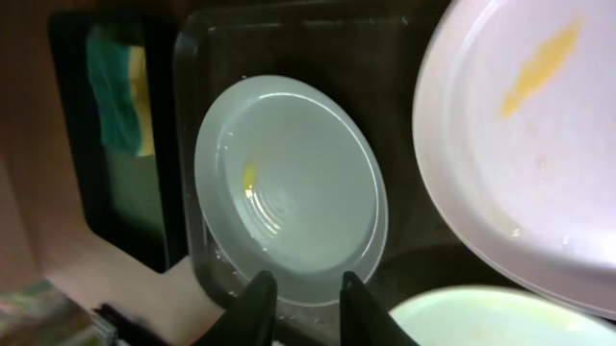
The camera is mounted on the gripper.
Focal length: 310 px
Which of pixel (x=415, y=212) and pixel (x=36, y=76) is at the greater distance from the camera?
(A) pixel (x=36, y=76)
(B) pixel (x=415, y=212)
A
Which of pixel (x=303, y=123) and pixel (x=275, y=231) is at the greater distance from the camera?
(A) pixel (x=275, y=231)
(B) pixel (x=303, y=123)
A
Which of pixel (x=185, y=125) and pixel (x=611, y=120) is at the greater distance from the camera?
(A) pixel (x=611, y=120)
(B) pixel (x=185, y=125)
B
Quick one: depth of pixel (x=506, y=225)?
(A) 17.5cm
(B) 8.1cm
A
